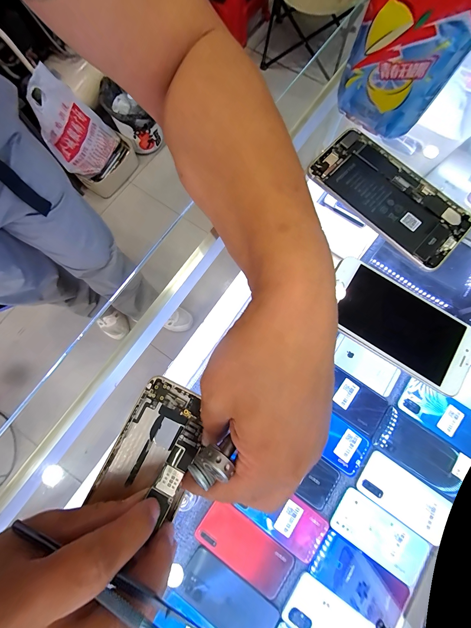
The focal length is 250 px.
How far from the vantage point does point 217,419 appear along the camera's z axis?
15.4 centimetres

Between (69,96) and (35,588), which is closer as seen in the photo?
(35,588)

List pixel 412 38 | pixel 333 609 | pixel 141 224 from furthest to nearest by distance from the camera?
pixel 141 224 → pixel 333 609 → pixel 412 38

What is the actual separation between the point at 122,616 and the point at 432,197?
0.387 meters

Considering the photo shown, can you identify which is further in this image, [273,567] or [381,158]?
[273,567]

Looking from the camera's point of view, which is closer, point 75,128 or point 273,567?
point 273,567

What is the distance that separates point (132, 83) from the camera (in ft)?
0.667

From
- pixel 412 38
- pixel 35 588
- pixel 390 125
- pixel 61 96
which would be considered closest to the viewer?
pixel 35 588

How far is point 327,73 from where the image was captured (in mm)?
1337

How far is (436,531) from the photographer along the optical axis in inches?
16.61

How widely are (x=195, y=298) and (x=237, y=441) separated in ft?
3.482

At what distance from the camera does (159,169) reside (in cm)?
127.2

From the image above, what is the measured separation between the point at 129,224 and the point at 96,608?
141.4 cm

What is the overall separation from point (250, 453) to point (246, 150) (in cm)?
18.5

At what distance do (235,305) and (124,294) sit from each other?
0.539m

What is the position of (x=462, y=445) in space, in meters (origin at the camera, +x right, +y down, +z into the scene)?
(0.410, 0.238, 0.453)

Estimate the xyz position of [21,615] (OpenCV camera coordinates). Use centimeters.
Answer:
(-9.6, 13.5, 11.3)

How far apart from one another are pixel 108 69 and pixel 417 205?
293 millimetres

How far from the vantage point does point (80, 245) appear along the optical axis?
2.059 ft

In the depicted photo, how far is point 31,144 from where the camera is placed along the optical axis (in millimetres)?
457

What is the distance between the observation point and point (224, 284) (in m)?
1.150

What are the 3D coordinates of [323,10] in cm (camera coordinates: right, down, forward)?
(44.0, -151.4, 125.0)

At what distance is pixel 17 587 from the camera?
119 millimetres
